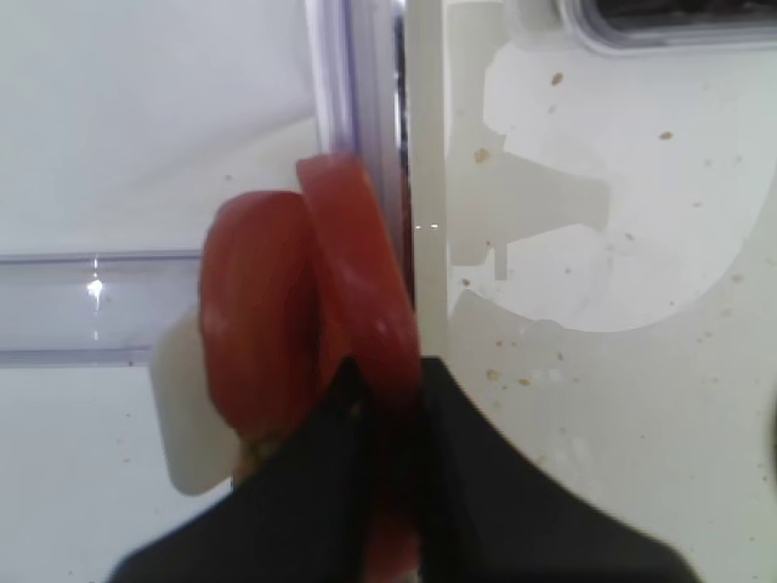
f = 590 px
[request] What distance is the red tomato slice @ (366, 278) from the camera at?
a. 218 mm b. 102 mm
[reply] b. 102 mm
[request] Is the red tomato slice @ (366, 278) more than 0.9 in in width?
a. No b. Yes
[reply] a. No
